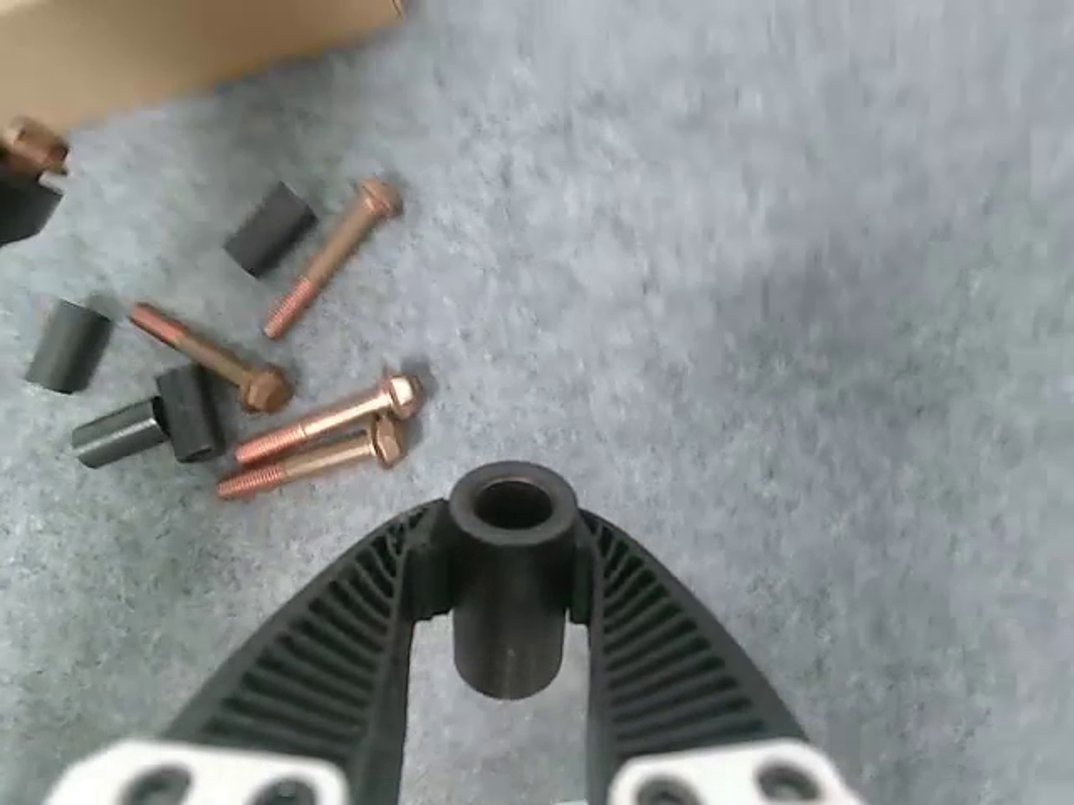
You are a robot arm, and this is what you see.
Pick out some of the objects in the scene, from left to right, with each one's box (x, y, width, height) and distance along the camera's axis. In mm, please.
- brown cardboard box: [0, 0, 401, 129], 282 mm
- copper hex bolt: [129, 304, 165, 109], 280 mm
- copper hex bolt: [216, 418, 190, 82], 272 mm
- copper hex bolt: [235, 374, 188, 92], 274 mm
- copper hex bolt: [263, 178, 138, 161], 289 mm

